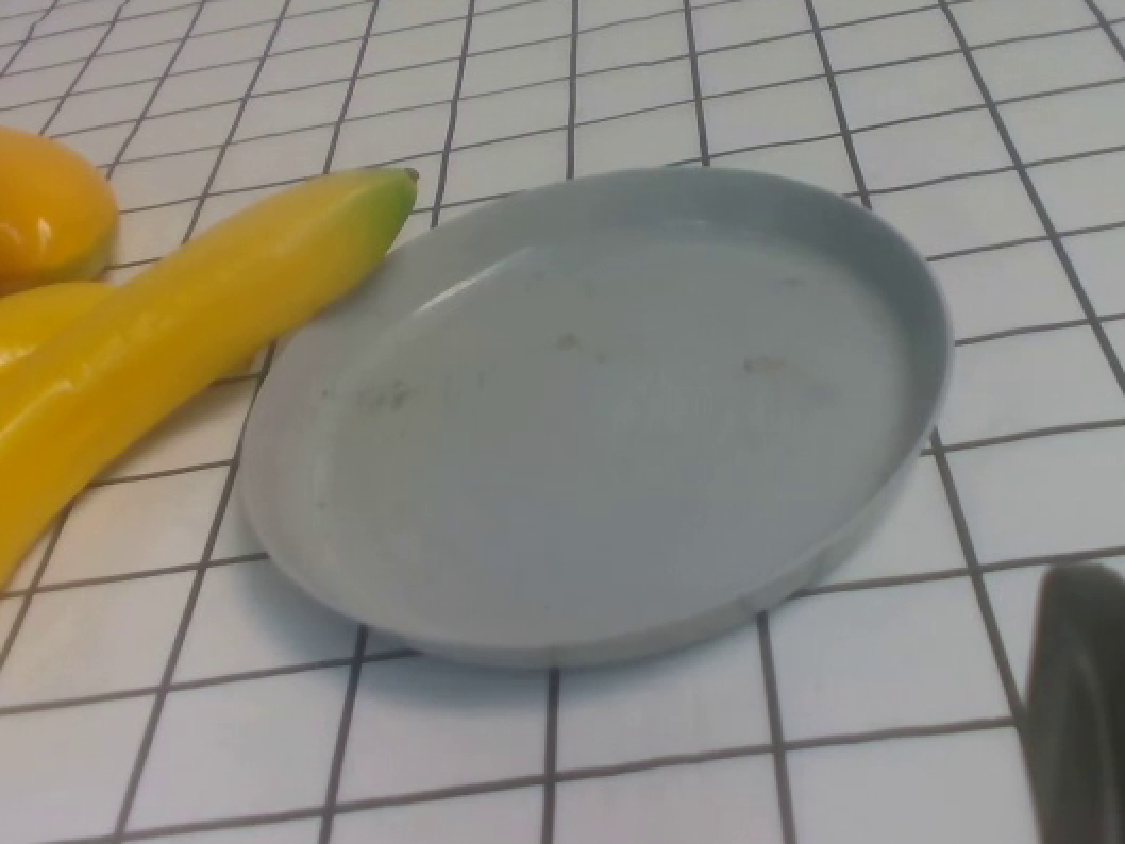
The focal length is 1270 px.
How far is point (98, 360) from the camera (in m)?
0.345
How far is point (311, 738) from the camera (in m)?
0.281
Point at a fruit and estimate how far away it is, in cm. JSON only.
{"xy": [86, 396], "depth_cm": 34.0}
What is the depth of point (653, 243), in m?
0.394
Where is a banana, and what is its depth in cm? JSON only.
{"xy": [5, 328], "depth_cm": 37.5}
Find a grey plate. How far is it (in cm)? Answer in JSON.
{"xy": [630, 398], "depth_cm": 34.2}
